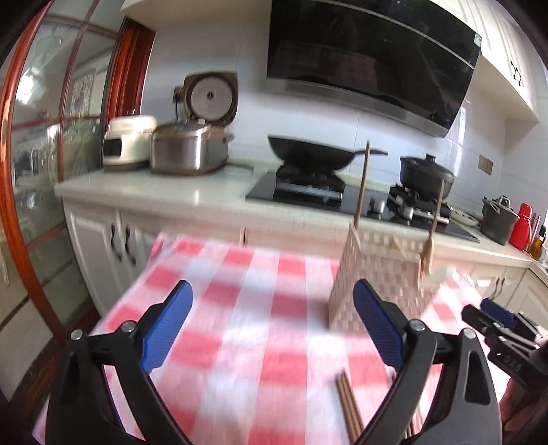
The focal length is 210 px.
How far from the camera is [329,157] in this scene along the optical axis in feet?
1.868

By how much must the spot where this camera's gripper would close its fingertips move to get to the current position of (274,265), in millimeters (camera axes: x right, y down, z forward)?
(2, 46, 291)

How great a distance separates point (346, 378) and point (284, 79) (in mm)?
930

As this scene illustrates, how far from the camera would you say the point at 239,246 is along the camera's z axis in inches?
18.66

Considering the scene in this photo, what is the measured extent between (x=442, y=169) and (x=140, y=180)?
1.008 meters

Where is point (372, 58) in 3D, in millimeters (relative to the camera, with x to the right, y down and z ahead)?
(383, -645, 558)

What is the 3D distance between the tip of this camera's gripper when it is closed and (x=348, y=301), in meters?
0.161

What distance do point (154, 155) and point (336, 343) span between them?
0.722m

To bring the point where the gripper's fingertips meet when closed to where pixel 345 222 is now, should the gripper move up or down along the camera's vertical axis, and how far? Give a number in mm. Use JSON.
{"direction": "up", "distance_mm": 41}

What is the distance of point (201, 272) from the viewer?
0.368 meters

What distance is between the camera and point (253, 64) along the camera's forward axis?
0.778m

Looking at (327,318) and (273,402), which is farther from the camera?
(327,318)

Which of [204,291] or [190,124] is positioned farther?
[190,124]

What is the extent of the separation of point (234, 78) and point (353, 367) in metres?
0.953

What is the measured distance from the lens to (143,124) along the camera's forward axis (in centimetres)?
64.2

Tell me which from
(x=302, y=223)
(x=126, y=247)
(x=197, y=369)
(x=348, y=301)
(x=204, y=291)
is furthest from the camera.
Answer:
(x=126, y=247)

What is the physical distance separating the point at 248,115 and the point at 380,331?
39.08 inches

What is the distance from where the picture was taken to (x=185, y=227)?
470 millimetres

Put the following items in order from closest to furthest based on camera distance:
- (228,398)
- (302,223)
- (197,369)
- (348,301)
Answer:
(228,398) → (197,369) → (348,301) → (302,223)

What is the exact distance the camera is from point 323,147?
535mm

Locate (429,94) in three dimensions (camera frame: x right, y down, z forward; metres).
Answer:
(0.676, -0.564, 0.593)

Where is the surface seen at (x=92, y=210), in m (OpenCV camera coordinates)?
(-0.580, -0.047, 0.495)

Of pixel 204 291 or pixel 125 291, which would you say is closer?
pixel 204 291

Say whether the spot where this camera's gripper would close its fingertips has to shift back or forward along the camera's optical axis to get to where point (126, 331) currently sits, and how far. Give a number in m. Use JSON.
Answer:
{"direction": "back", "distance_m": 0.069}

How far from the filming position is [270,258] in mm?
443

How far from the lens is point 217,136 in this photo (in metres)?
0.682

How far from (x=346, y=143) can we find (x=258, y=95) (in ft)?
1.524
